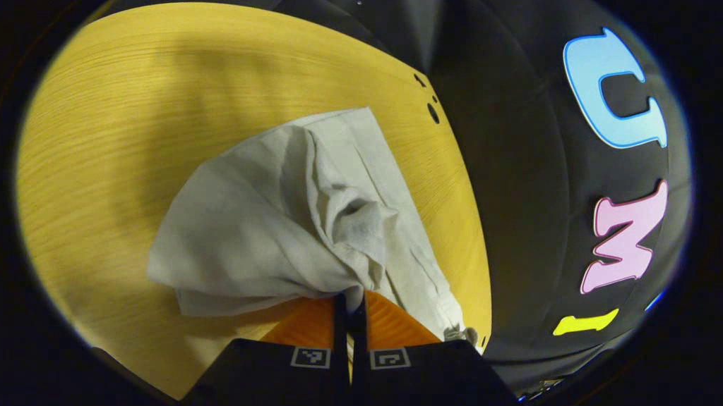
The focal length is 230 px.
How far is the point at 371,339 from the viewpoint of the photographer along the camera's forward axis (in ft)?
0.27

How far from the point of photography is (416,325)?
3.65 inches

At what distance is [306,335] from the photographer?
0.08 m

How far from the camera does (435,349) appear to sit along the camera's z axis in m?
0.07

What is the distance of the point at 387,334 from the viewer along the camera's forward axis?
0.09 meters

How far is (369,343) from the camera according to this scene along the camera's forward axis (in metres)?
0.08

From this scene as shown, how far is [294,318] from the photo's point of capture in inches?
3.67

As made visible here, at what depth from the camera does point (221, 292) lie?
9.3 cm

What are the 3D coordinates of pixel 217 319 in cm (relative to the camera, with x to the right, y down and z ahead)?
(-8.0, 7.8, 9.3)

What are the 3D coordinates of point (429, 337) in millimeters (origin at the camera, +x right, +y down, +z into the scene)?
(31, 69, 80)

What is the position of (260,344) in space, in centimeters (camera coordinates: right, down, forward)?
(-3.5, 6.0, 6.1)

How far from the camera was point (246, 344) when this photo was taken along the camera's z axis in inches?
2.31
